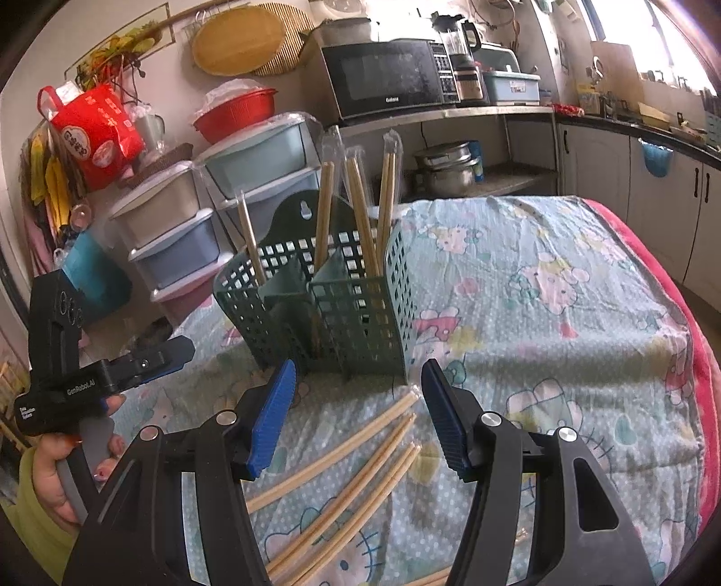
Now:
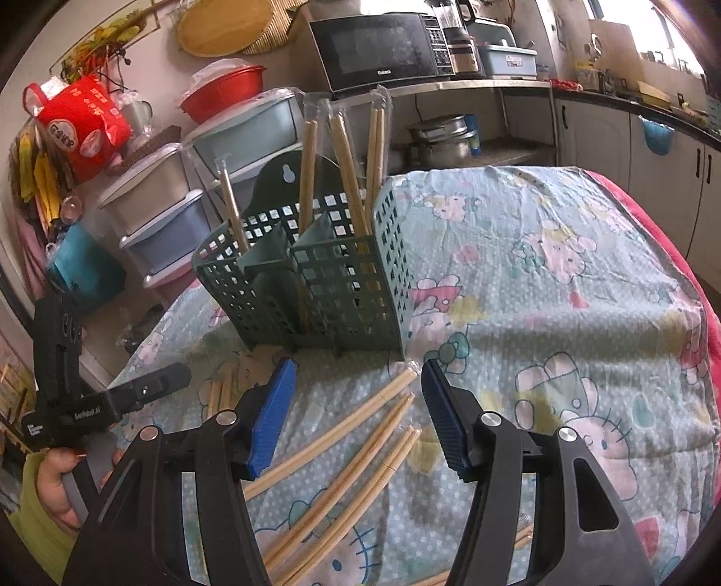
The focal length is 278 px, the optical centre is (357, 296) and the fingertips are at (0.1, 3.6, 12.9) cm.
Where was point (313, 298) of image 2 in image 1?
[327, 327]
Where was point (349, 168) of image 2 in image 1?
[362, 211]
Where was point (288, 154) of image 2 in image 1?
[305, 192]
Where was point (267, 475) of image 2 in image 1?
[280, 484]
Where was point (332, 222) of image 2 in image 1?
[345, 257]
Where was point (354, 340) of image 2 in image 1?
[362, 365]
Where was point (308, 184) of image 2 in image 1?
[325, 224]
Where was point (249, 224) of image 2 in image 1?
[265, 253]
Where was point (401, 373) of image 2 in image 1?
[404, 396]
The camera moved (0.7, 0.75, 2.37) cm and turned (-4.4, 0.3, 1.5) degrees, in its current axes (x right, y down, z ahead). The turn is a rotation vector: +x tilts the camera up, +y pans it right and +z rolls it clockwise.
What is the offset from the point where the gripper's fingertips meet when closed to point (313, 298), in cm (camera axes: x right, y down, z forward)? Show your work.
Same point in image 1: (327, 327)
Lens distortion: small
Without the rotation = (327, 327) rotated by (4.4, -0.3, -1.5) degrees = (326, 306)
Disparity in x = 326 - 313 = 13 px
Pixels from centre = 326 - 357 = -31 px
Depth = (focal length · move right - pixels from centre · move ahead) / disparity = (278 · 0.7 - (-31) · 2.37) / 13 = (194.6 - (-73.47)) / 13 = 268.07 / 13 = 20.6 cm
Right of the camera = (x - centre x) · depth / focal length = (313 - 357) · 20.6 / 278 = -3.3 cm
Down from the camera = (y - centre y) · depth / focal length = (298 - 296) · 20.6 / 278 = 0.1 cm
Offset = (right, down, depth) - fingertips = (-3.3, 0.1, 20.6) - (0.1, 3.6, 12.9) = (-3.4, -3.5, 7.7) cm
Between the fingers? no
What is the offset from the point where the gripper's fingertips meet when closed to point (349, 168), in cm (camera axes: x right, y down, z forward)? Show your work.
Same point in image 1: (362, 211)
Lens distortion: too large to triangulate
Depth by eye ≈ 19.3 cm
Right of the camera ≈ -0.7 cm
Down from the camera ≈ -9.6 cm
Offset = (right, down, depth) - fingertips = (-0.7, -9.6, 19.3) - (0.1, 3.6, 12.9) = (-0.8, -13.2, 6.4) cm
Between the fingers? no
